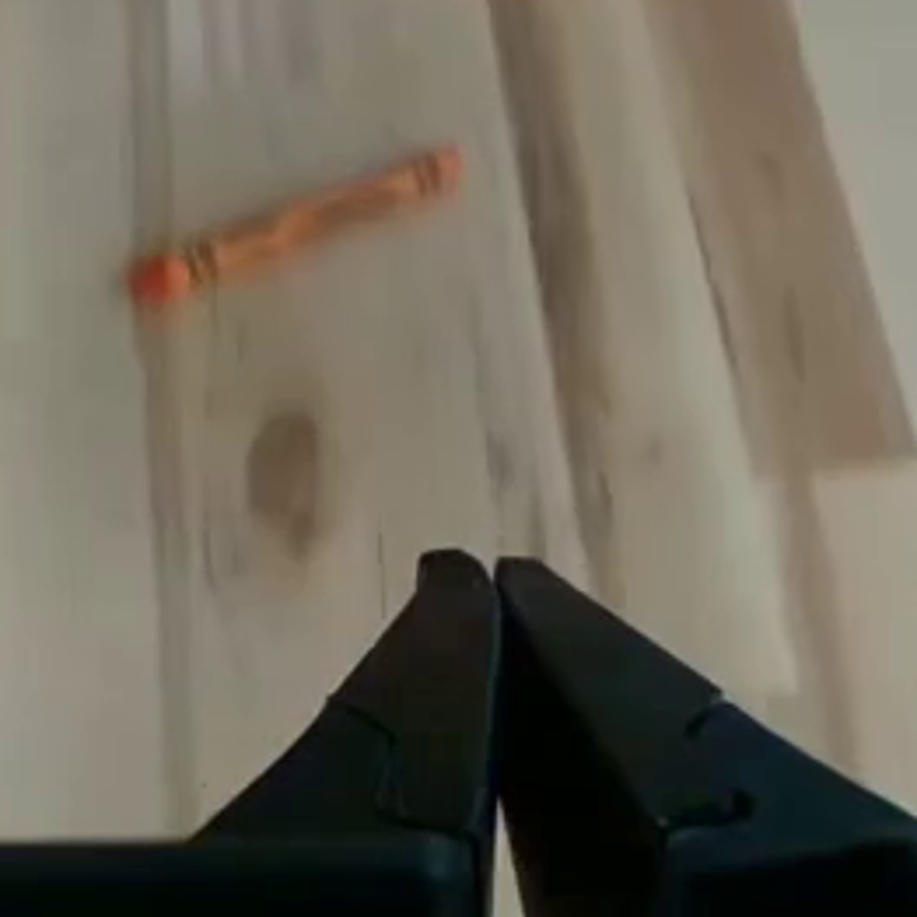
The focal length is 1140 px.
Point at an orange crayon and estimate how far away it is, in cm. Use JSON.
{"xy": [271, 236], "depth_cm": 28.0}
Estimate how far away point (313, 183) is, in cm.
28.7
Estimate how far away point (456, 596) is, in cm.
9.3
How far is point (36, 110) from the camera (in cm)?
28.8
